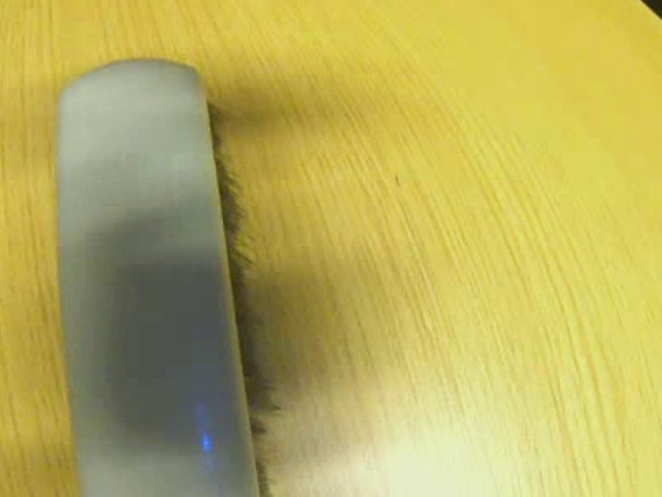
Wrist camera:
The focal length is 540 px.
**Is the broom seen at (154, 344) less than 160 millimetres away from where the picture was taken? Yes or no?**
yes

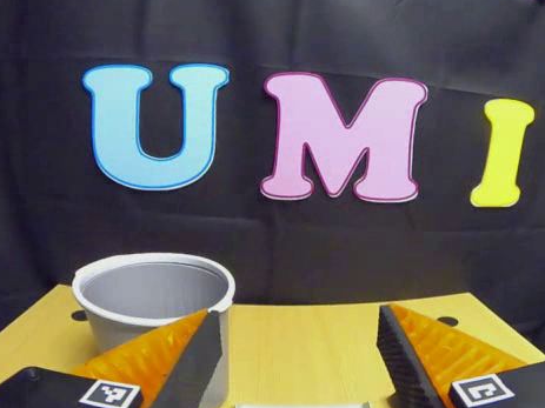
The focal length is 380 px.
**Is pixel (257, 220) less than 400 millimetres away from where the picture was taken? Yes or no?**
no

